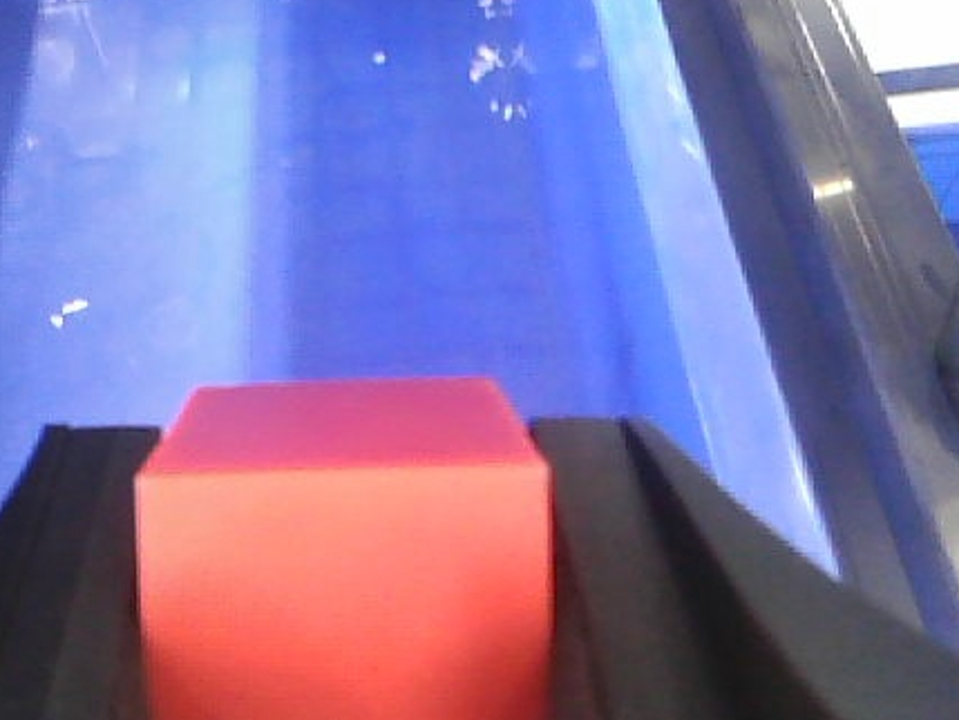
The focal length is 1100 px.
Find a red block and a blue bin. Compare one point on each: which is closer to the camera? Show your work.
Red block: at (345, 537), depth ≈ 9.2 cm
Blue bin: at (110, 54), depth ≈ 57.0 cm
Compare the depths: 9.2 < 57.0
Answer: red block
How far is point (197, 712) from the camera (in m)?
0.094
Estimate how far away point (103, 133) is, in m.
0.536
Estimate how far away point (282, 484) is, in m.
0.091
